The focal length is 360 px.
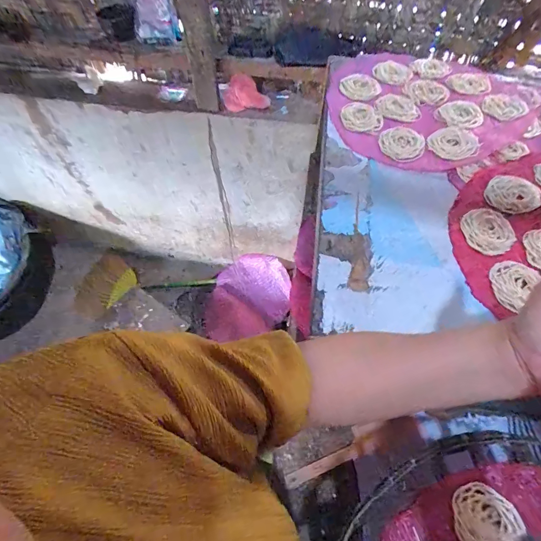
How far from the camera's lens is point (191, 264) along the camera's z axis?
5.482ft

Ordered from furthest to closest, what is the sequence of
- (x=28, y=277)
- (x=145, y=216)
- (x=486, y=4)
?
(x=28, y=277) > (x=145, y=216) > (x=486, y=4)

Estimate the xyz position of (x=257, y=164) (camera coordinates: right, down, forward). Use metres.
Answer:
(-0.038, -0.326, 1.104)

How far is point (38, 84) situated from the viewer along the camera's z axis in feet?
3.70

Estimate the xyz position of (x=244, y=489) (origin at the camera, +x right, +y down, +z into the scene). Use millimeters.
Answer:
(-19, 158, 256)

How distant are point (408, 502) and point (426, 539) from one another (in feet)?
0.11

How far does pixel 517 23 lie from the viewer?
32.07 inches

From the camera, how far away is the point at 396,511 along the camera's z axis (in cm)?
35.6

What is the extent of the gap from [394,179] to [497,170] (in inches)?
6.50

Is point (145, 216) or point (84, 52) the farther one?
point (145, 216)

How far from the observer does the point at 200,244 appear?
60.77 inches

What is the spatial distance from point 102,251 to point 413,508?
1582 millimetres

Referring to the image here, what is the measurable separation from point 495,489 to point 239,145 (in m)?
0.96

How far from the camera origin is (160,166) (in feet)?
3.84

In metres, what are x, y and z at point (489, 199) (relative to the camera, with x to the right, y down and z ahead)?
(0.326, -0.106, 0.529)

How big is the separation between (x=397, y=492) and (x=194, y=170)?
1.05 meters

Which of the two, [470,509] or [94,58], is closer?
[470,509]

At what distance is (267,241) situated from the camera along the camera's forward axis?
1.43m

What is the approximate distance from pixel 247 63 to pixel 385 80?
0.38 metres

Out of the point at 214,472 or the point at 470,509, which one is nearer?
the point at 214,472

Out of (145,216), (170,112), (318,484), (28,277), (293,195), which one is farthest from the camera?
(28,277)

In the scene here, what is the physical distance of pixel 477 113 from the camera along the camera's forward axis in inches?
24.42

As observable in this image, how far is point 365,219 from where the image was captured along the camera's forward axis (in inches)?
20.00
